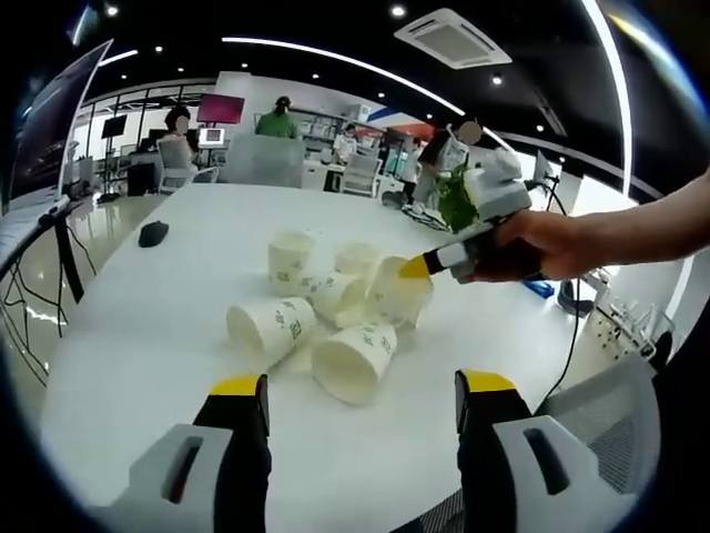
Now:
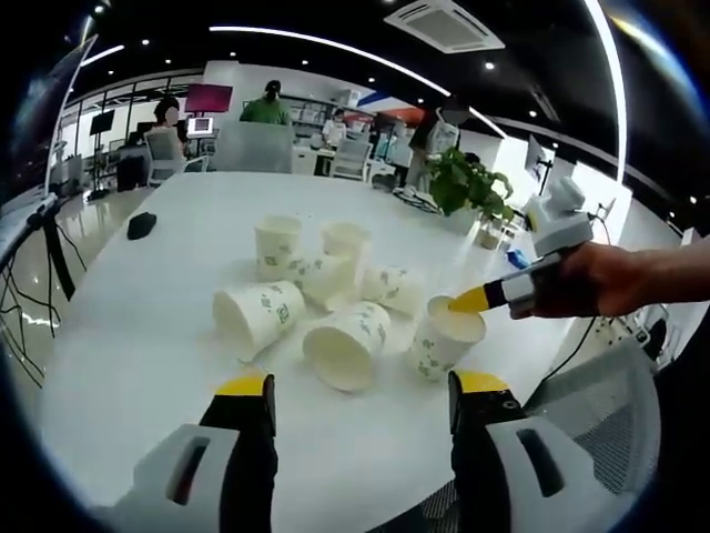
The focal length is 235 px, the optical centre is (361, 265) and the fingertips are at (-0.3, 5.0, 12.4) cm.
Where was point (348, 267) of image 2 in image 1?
[359, 285]
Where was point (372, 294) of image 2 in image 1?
[380, 311]
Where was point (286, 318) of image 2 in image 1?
[298, 334]
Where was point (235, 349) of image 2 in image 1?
[248, 361]
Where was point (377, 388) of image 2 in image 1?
[383, 402]
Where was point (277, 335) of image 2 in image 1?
[289, 350]
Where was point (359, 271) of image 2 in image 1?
[369, 289]
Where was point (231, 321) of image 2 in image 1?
[244, 335]
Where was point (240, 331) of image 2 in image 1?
[253, 345]
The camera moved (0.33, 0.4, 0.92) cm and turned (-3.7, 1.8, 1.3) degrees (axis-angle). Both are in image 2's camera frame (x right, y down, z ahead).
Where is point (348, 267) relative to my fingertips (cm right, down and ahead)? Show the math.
Match in image 1: (359, 285)
Lens distortion: small
With the camera's turn undone = (359, 285) rotated by (3.7, -1.8, -1.3) degrees = (352, 270)
Disparity in x = 352 - 348 = 4 px, too small to triangulate
Depth by eye ~ 31.1 cm
Right of the camera = (x - centre x) * depth / focal length = (348 - 361) * 31.1 / 235 = -1.7 cm
Down from the camera = (y - centre y) * depth / focal length = (267 - 265) * 31.1 / 235 = 0.3 cm
Offset = (right, down, depth) - fingertips = (-1.7, 0.3, 31.1) - (-0.3, 5.0, 12.4) = (-1.4, -4.7, 18.7) cm
Would closing now pinch that exact spot? no
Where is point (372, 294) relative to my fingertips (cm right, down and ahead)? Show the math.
Match in image 1: (380, 311)
Lens distortion: small
With the camera's turn undone = (380, 311) rotated by (3.7, -1.8, -1.3) degrees = (373, 295)
Disparity in x = 373 - 372 = 1 px, too small to triangulate
Depth by eye ~ 32.7 cm
Right of the camera ~ 1.6 cm
Down from the camera ~ 4.2 cm
Offset = (right, down, depth) - fingertips = (1.6, 4.2, 32.7) - (-0.3, 5.0, 12.4) = (1.9, -0.8, 20.3) cm
Would closing now pinch that exact spot? no
